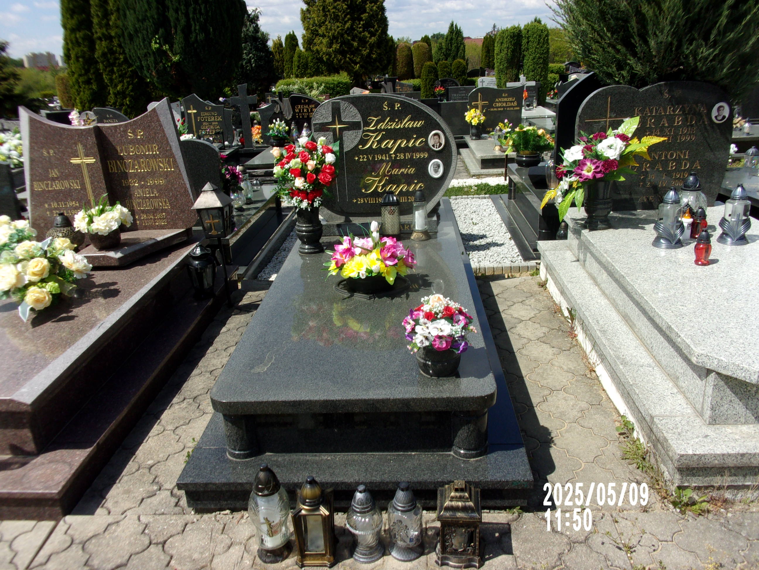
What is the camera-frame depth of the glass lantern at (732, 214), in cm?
303.9
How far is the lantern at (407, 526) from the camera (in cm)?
182.8
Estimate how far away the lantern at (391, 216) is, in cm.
338.4
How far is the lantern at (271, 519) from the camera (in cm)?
170.4
